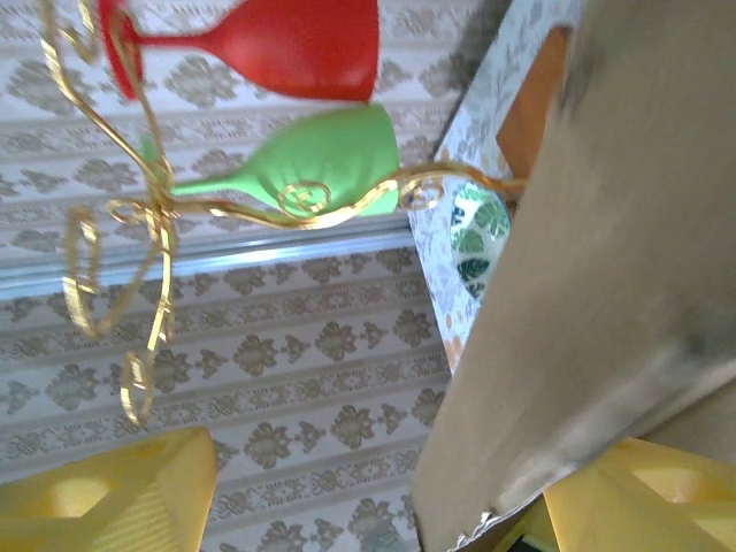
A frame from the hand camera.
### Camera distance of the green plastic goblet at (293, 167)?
30.6cm.

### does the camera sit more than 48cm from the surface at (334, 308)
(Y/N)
Y

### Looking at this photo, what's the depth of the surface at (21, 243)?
Around 63.5cm.

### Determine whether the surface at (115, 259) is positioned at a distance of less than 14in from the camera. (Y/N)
N

